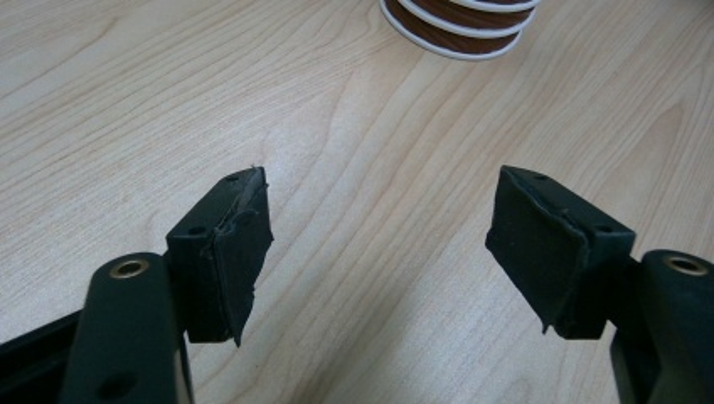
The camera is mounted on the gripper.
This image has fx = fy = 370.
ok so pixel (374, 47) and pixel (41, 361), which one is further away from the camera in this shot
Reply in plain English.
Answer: That would be pixel (374, 47).
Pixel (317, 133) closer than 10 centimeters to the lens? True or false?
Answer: false
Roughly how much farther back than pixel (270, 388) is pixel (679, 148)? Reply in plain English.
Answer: Roughly 8.0 centimeters.
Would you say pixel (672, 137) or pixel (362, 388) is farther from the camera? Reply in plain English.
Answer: That would be pixel (672, 137).
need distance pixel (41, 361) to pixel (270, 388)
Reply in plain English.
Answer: 6.5 centimeters or so.
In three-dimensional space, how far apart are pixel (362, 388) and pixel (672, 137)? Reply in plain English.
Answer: 20.9 centimeters
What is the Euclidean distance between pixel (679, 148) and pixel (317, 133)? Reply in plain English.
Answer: Just about 19.1 centimeters.
